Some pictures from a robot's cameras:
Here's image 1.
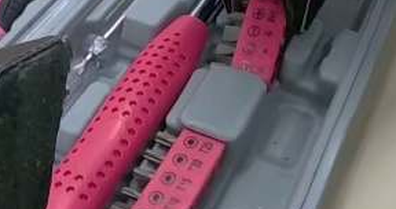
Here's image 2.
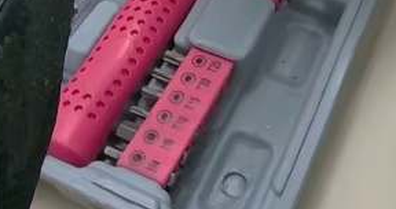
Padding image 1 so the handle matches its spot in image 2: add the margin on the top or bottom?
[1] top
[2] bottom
2
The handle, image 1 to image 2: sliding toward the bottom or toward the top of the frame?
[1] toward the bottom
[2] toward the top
2
